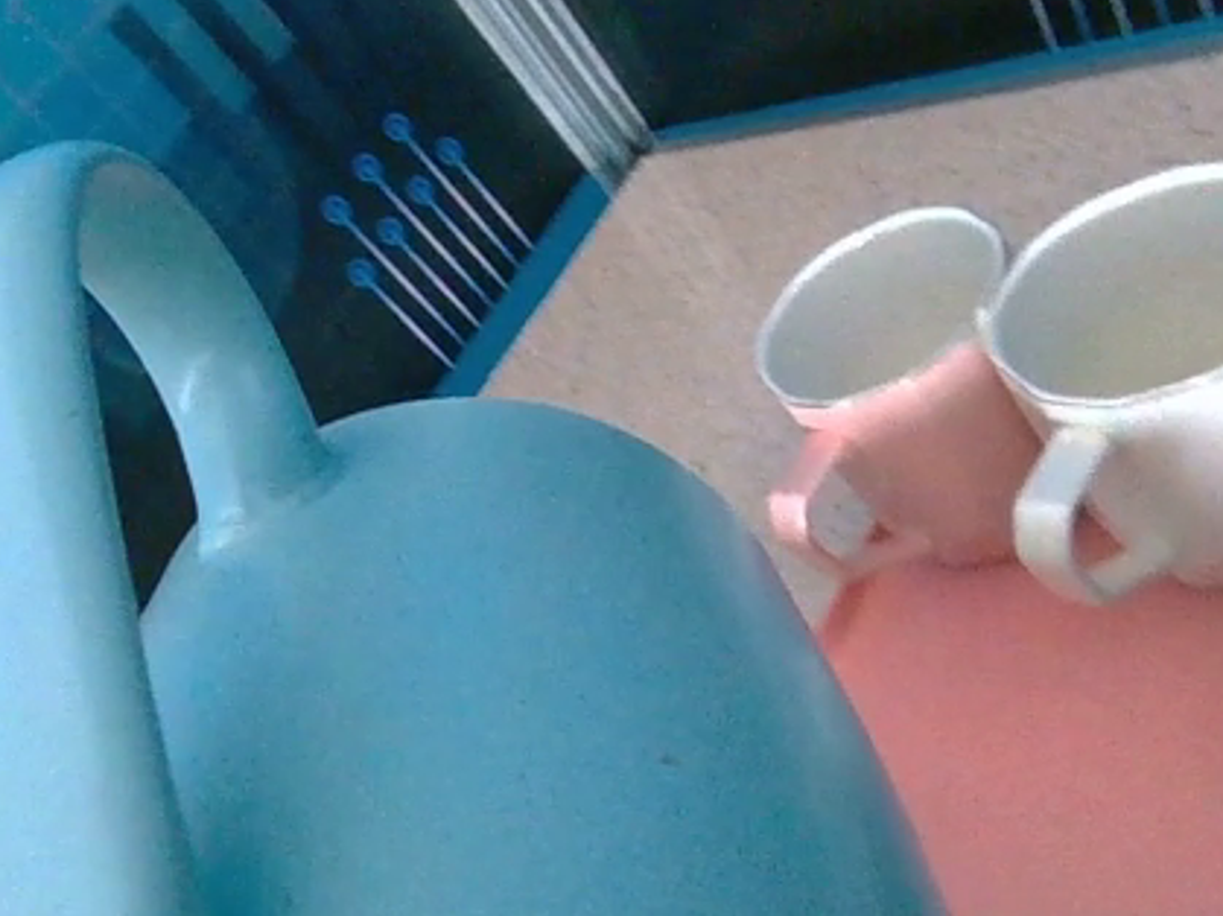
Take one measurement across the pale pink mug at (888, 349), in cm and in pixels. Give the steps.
Physical span ≈ 11.6 cm
Opposite edges: (873, 226), (914, 559)
Span in pixels = √((914 - 873)² + (559 - 226)²) = 336 px
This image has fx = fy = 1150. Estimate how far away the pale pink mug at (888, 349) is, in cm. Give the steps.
Distance from the camera = focal length · physical span / span in pixels = 1150 · 11.6 / 336 = 39.7 cm
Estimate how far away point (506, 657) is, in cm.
7.7
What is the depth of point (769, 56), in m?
0.708
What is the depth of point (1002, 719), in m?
0.380
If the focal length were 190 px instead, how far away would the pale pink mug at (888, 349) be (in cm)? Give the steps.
Distance from the camera = focal length · physical span / span in pixels = 190 · 11.6 / 336 = 6.6 cm
